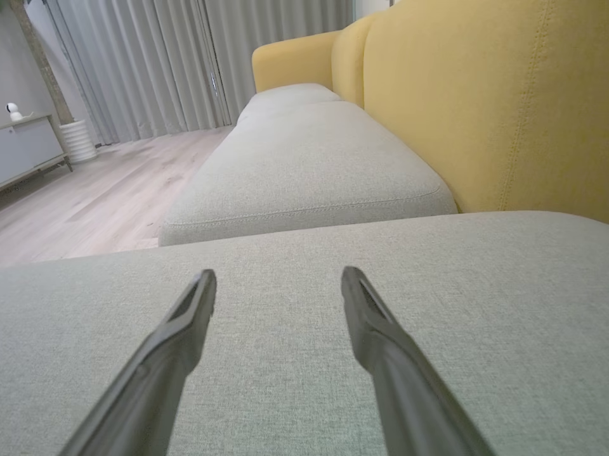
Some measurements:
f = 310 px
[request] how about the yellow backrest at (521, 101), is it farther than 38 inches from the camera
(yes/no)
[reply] No.
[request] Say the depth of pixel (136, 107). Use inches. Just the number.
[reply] 133.7
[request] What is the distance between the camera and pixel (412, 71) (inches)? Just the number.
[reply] 31.8
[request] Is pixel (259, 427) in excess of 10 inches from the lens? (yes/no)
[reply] No.
